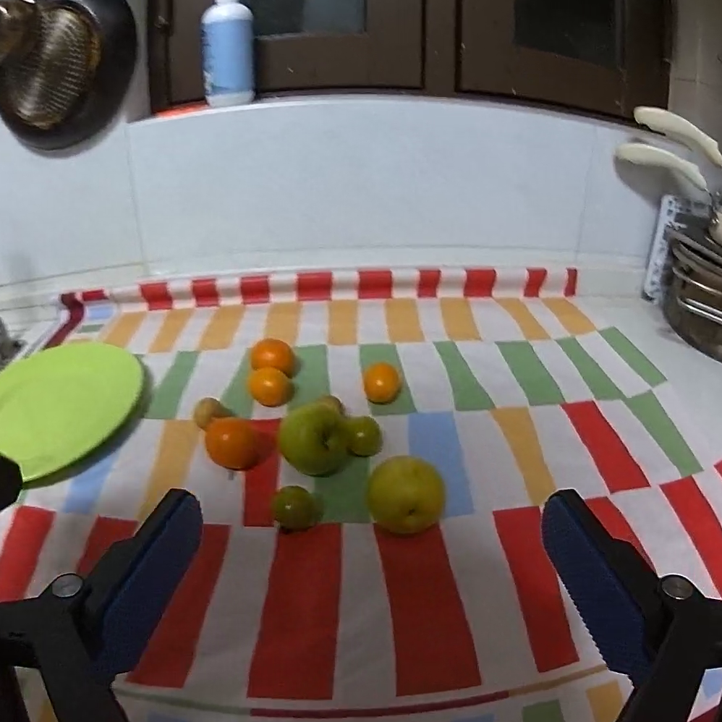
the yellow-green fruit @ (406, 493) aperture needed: 1.9 in.
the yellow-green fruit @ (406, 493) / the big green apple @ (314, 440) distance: 3.0 in.
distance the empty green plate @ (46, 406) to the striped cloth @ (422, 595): 15.0 in.
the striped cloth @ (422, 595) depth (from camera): 9.1 in.
